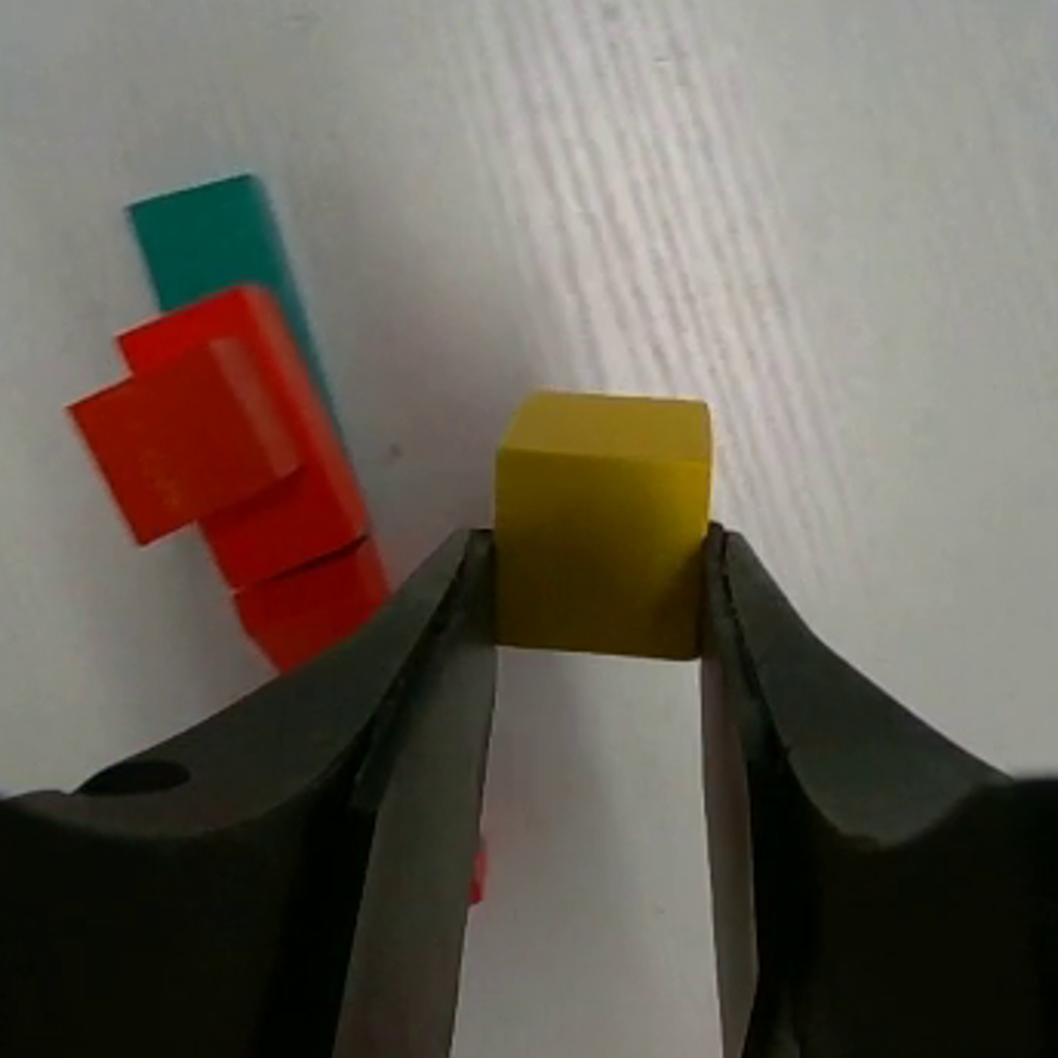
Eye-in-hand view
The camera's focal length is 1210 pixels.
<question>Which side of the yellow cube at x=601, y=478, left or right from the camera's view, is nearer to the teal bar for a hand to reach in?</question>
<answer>left</answer>
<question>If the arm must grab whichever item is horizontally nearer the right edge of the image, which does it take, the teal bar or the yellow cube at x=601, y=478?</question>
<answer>the yellow cube</answer>
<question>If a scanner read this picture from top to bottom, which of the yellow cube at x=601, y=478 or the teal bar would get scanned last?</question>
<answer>the yellow cube</answer>
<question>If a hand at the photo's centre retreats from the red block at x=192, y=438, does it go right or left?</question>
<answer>right</answer>
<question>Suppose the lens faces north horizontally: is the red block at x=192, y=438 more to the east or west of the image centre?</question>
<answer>west</answer>
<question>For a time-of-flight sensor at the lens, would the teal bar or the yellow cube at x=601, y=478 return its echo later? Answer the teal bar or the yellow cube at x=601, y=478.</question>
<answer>the teal bar</answer>
